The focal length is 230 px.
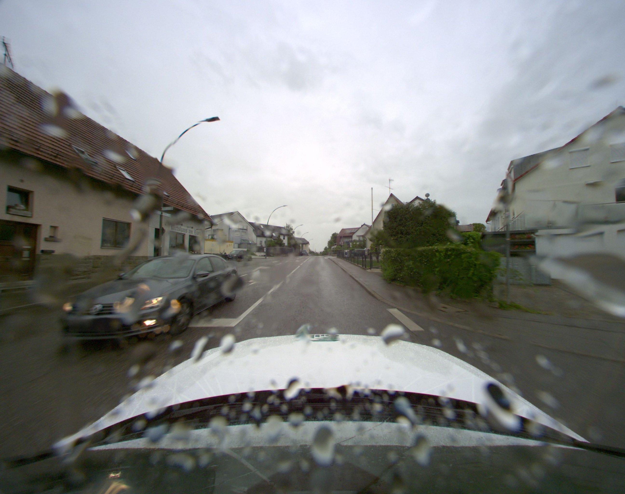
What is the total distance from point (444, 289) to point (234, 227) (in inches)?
2074

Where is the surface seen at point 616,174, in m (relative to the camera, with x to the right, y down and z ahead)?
(18.33, -4.26, 14.31)

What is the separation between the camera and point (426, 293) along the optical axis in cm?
707

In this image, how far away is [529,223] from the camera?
12.6m

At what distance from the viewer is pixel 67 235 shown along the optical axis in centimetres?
1034

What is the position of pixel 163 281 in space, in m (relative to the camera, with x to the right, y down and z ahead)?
(-2.73, 0.62, 4.14)

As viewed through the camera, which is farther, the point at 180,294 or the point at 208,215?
the point at 208,215

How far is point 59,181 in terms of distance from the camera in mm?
10075

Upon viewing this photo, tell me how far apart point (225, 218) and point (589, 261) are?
54398 millimetres

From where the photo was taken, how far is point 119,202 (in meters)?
13.1

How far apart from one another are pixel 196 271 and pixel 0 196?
340 inches

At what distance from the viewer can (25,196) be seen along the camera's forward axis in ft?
29.9

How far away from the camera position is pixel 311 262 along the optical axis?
2508 cm

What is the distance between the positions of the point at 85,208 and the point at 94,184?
4.24 feet

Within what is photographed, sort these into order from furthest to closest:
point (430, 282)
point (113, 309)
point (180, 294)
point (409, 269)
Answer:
point (409, 269) → point (430, 282) → point (180, 294) → point (113, 309)

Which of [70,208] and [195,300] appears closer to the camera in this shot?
[195,300]

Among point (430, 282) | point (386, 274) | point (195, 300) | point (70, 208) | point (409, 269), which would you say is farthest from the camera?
point (70, 208)

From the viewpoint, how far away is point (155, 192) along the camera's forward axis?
15302mm

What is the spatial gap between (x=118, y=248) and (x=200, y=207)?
1096 centimetres

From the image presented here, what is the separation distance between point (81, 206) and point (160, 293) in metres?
11.2

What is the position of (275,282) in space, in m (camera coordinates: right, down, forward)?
(-1.86, 1.65, 10.65)

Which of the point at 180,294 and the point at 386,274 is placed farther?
the point at 386,274

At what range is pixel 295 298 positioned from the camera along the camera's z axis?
7049 mm
